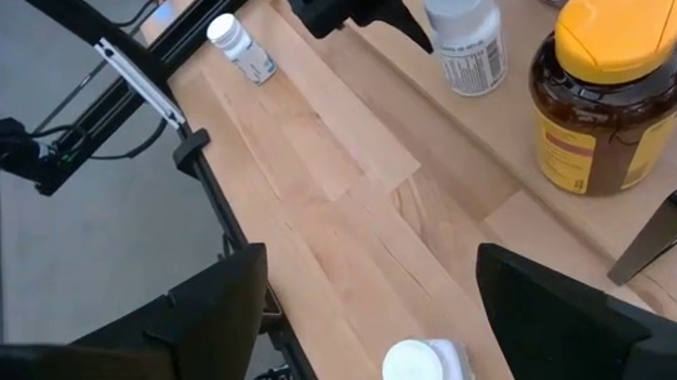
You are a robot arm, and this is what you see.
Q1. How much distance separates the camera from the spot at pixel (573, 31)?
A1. 17.9 cm

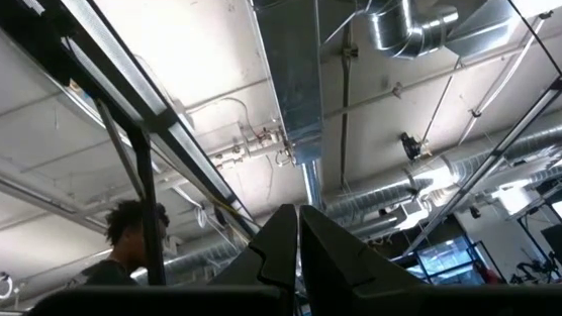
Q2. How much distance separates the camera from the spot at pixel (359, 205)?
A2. 409.5 cm

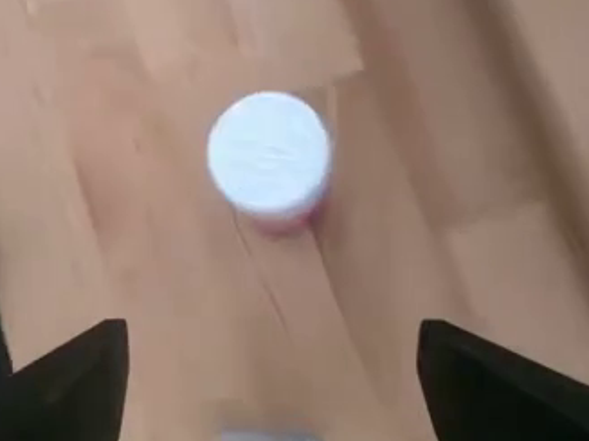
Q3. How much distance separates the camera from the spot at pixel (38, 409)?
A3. 6.6 cm

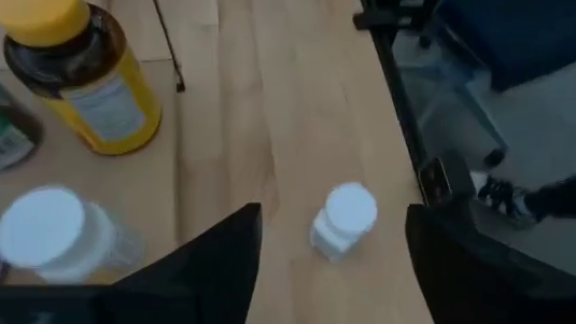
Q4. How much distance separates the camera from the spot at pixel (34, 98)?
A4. 34.0 cm

